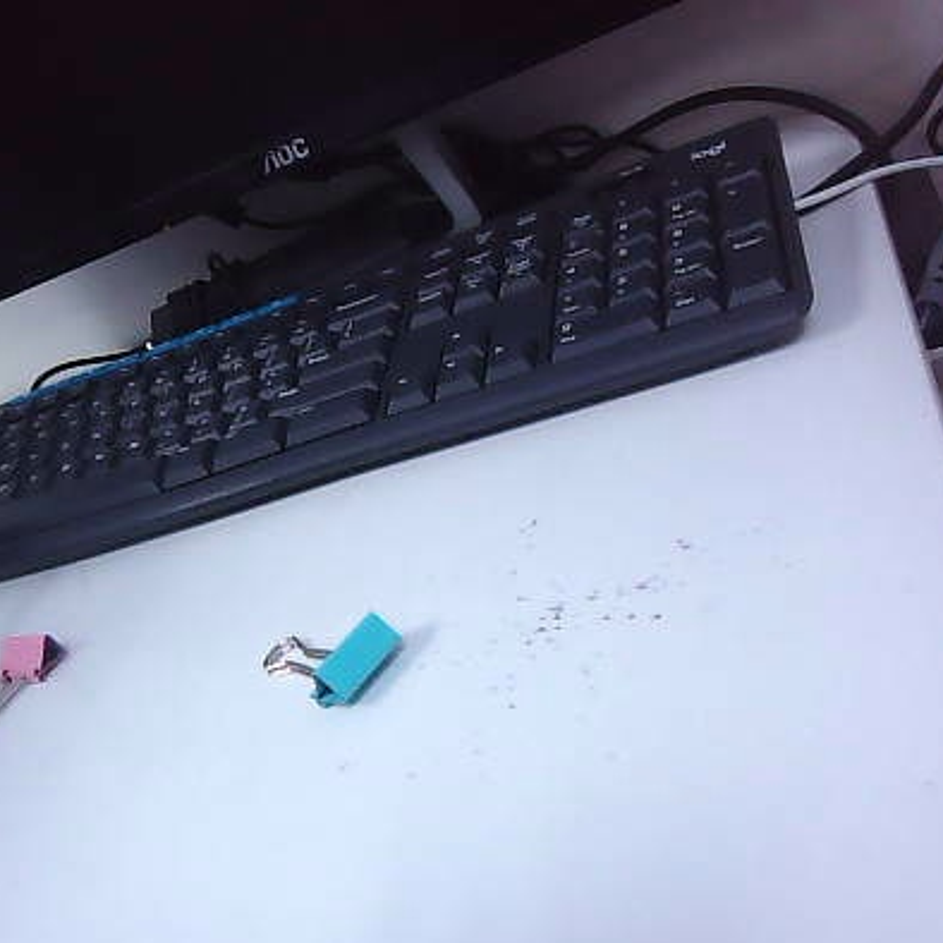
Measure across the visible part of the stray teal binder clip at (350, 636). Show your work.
True span ≈ 2.6 cm
Endpoints: (308, 679), (374, 613)
Span in pixels = √((374 − 308)² + (679 − 613)²) = 93 px
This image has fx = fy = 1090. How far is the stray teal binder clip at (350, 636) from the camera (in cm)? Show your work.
Distance from the camera = focal length × true span ÷ span in pixels = 1090 × 2.6 ÷ 93 = 30.5 cm
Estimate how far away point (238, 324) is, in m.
0.518
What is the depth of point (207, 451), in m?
0.436
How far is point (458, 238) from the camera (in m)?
0.477
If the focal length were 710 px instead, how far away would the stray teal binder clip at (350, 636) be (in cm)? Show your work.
Distance from the camera = focal length × true span ÷ span in pixels = 710 × 2.6 ÷ 93 = 19.8 cm
